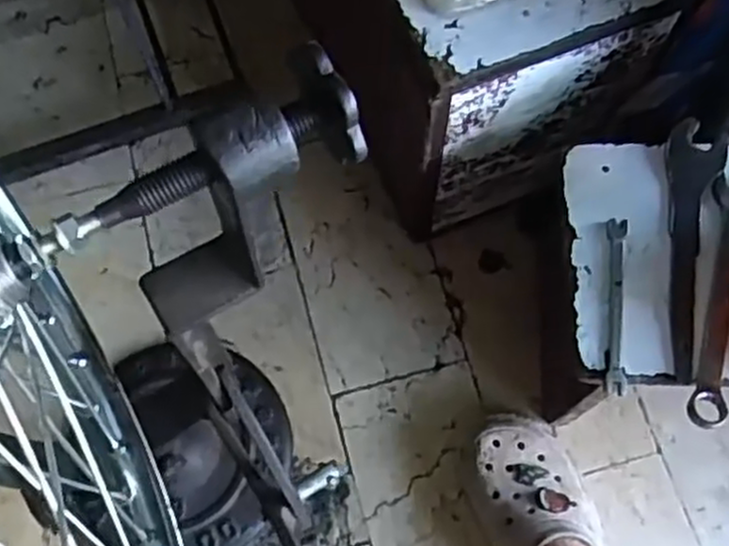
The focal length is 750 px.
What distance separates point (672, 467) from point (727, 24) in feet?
1.372

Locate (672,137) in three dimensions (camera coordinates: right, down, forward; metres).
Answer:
(0.243, -0.107, 0.597)

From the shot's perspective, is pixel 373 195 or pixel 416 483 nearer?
pixel 416 483

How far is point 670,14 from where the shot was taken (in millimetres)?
601

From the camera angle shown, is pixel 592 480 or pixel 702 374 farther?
pixel 592 480

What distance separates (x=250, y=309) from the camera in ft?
2.691

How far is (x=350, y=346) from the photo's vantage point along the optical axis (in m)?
0.798

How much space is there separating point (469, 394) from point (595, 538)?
180 millimetres

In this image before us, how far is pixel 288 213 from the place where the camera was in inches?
33.30

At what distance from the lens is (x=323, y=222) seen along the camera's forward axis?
2.765ft

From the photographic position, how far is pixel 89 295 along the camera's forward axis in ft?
2.613

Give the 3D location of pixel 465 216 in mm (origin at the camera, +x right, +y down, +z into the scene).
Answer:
(109, -61, 811)

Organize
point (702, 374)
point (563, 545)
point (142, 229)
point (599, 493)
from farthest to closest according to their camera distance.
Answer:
point (142, 229), point (599, 493), point (563, 545), point (702, 374)

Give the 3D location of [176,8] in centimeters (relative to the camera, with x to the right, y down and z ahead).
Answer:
(-23.5, -33.0, 94.4)

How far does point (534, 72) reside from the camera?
1.975ft

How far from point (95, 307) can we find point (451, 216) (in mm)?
390

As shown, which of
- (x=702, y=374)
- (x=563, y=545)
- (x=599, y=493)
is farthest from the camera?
(x=599, y=493)

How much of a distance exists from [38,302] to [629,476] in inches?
22.32

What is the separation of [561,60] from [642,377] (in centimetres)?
25.7

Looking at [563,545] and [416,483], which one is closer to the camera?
[563,545]

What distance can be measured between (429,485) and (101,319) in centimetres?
38.6

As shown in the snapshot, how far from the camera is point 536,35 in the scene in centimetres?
57.8

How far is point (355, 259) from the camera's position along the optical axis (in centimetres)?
83.2
